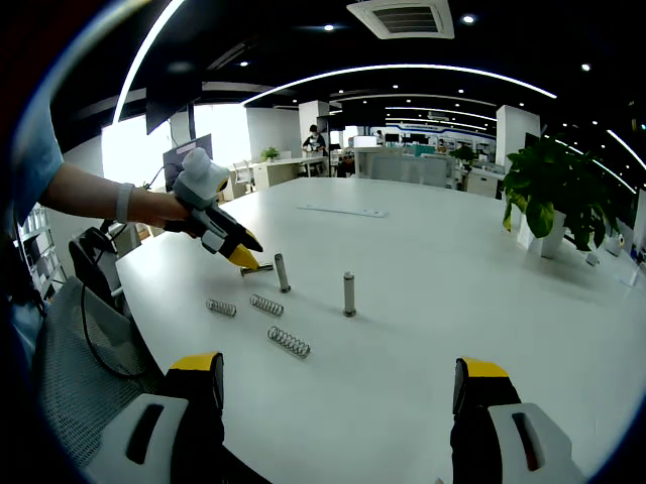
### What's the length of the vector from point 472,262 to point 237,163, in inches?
Just about 189.5in.

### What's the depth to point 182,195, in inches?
Somewhere near 9.4in.

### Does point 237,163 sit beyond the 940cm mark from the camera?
no

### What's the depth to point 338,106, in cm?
Approximately 506.2cm.

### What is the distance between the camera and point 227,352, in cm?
21.0cm or so.

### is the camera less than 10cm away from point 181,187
no

